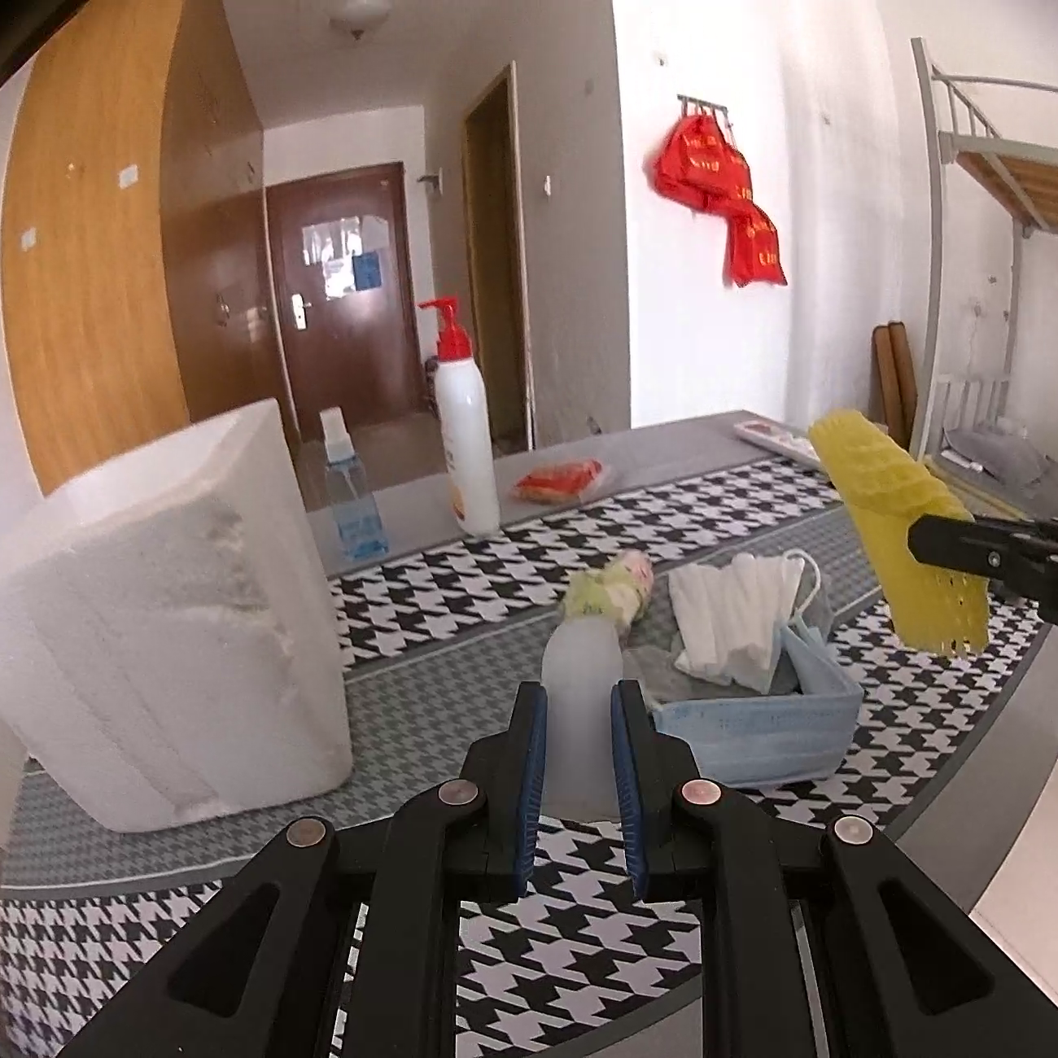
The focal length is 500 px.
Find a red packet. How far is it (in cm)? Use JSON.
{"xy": [561, 481], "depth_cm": 44.9}
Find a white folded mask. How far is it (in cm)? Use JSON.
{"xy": [736, 627], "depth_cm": 26.8}
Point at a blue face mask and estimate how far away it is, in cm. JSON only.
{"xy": [760, 723], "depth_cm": 19.9}
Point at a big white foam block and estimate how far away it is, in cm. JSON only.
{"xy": [159, 636], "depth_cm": 13.5}
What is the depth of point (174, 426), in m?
0.96
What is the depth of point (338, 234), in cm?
266.1
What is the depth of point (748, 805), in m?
0.07
